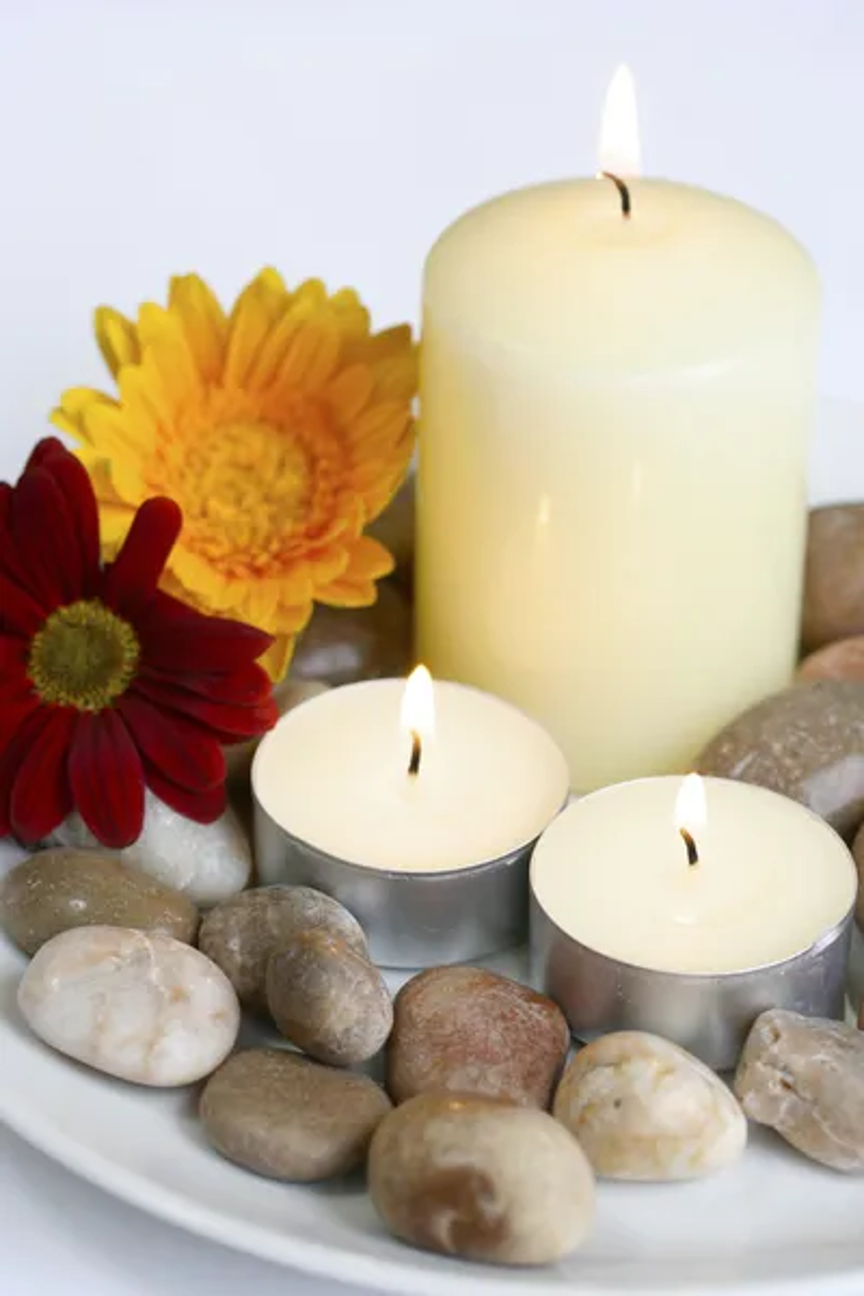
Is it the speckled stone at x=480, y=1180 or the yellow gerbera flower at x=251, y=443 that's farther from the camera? the yellow gerbera flower
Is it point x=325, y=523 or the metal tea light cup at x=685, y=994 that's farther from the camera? point x=325, y=523
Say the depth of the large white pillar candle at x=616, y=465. 45.4 centimeters
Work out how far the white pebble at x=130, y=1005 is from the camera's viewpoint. 40.6 centimeters
